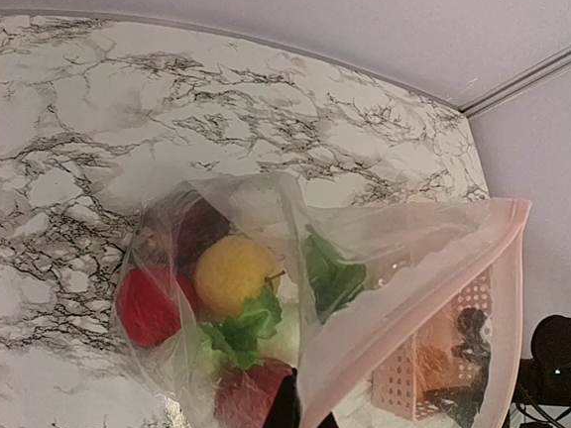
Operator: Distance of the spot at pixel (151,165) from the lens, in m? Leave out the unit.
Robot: 0.343
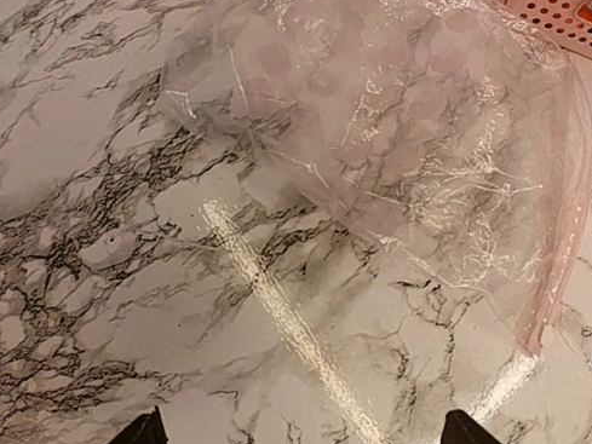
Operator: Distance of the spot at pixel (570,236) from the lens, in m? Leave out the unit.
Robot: 0.264
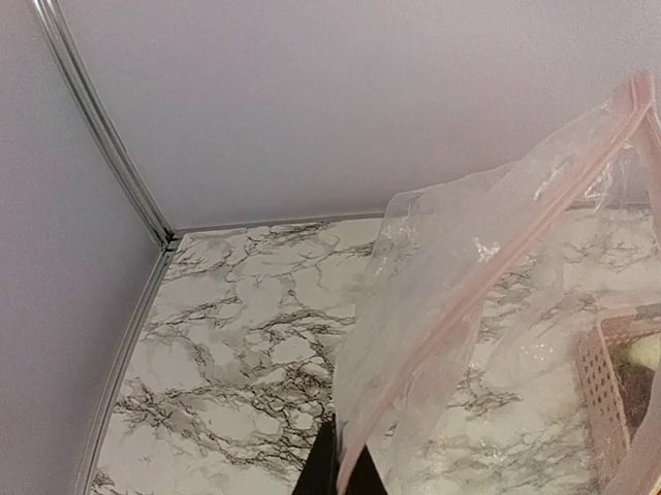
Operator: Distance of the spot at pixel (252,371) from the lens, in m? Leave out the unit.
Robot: 0.428
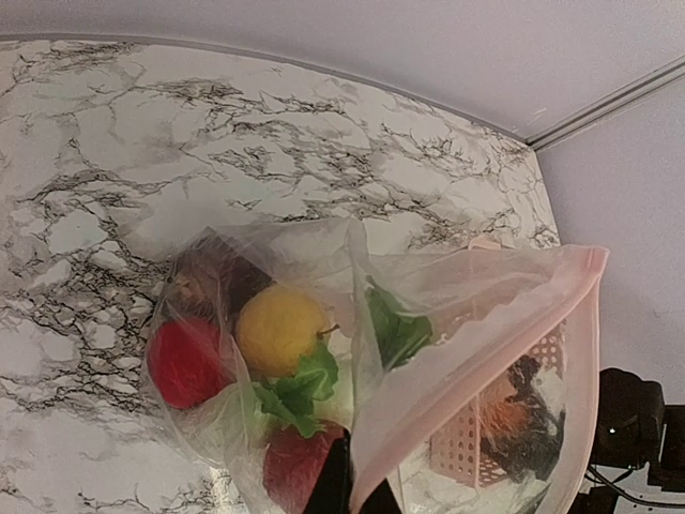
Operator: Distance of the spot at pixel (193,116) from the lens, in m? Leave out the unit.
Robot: 0.347
